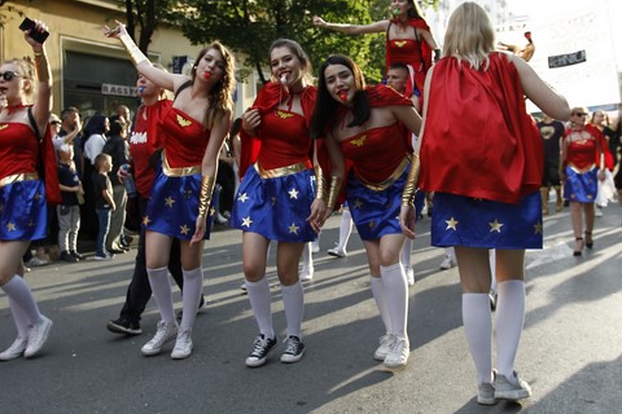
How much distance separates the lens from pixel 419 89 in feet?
22.6

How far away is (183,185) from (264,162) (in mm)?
613

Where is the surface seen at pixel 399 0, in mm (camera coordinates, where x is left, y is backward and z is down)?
(-863, -6879, -2011)

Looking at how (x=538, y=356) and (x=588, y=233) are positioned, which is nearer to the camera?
(x=538, y=356)

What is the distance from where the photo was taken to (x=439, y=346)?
201 inches

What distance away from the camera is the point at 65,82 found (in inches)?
759

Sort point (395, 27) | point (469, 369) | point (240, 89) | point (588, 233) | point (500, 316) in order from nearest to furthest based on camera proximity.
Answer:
point (500, 316), point (469, 369), point (395, 27), point (588, 233), point (240, 89)

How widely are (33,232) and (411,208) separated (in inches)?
102

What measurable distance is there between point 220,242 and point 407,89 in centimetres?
553

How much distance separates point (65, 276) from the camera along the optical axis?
844 cm

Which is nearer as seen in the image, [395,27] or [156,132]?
[156,132]

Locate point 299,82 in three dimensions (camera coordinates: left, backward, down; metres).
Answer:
(0.07, -4.76, -0.84)

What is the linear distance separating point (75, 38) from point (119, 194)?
10.4 m

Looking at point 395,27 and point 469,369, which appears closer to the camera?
point 469,369

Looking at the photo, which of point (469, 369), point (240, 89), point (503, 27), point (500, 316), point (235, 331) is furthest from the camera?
point (240, 89)

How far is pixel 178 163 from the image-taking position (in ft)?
16.3

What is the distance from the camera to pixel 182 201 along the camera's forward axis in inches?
193

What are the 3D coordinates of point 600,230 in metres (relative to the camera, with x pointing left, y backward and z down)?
(-4.92, -12.33, 0.40)

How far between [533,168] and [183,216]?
2406mm

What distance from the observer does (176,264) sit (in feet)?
20.2

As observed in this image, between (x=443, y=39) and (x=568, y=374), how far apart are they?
2.17m

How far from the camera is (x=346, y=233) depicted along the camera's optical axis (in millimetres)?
9289

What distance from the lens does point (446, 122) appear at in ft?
12.0
